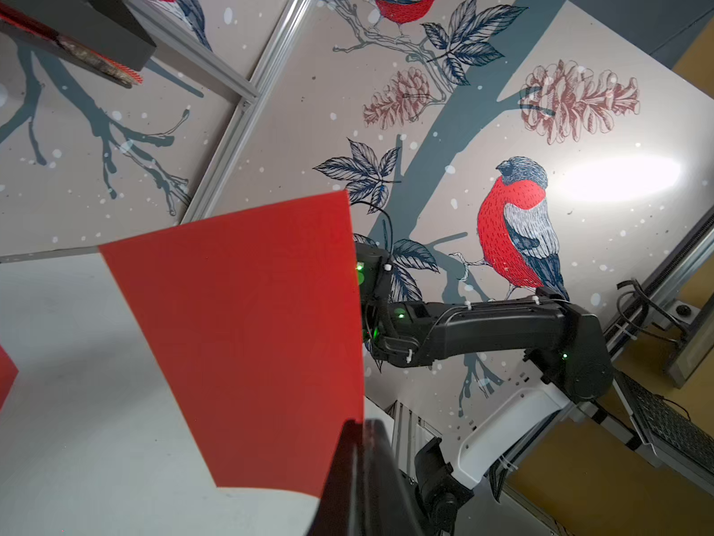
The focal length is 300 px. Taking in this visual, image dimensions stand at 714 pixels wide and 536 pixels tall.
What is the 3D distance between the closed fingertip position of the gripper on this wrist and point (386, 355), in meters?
0.27

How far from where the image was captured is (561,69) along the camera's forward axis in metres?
0.63

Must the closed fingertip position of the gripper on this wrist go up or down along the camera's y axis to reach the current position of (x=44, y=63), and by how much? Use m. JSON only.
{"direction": "up", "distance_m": 0.326}

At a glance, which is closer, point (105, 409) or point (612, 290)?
point (105, 409)

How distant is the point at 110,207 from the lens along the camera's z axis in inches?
25.92

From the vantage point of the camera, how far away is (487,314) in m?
0.36

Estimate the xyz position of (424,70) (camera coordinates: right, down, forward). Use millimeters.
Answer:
(158, -434, 691)

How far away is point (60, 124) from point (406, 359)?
0.65 meters

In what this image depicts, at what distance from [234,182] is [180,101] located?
217 mm

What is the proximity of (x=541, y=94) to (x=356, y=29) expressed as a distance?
450 millimetres

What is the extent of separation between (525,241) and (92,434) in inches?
32.49

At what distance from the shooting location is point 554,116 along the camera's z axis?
0.65 m

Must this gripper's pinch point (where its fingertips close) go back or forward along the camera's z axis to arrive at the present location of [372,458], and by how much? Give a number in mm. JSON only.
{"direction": "back", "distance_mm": 19}

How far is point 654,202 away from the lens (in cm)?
63.3

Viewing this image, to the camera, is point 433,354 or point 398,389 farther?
point 398,389

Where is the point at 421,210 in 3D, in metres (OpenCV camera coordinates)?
(0.160, -0.135, 0.742)

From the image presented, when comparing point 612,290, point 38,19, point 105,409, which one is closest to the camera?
point 38,19

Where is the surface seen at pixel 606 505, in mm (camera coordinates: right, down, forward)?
(658, 585, 778)

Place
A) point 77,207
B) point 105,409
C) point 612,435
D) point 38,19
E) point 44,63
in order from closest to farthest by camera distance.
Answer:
1. point 38,19
2. point 105,409
3. point 44,63
4. point 77,207
5. point 612,435

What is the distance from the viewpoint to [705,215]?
612 millimetres

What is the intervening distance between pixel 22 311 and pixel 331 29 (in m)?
0.78

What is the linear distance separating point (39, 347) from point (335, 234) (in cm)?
53.5

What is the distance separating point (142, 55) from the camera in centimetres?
35.8

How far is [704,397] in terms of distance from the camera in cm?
69.4

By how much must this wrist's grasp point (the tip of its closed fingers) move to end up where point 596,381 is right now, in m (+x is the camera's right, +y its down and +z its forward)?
(0.294, 0.083, 0.268)

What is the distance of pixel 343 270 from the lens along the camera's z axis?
97 millimetres

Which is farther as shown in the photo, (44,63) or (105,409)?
(44,63)
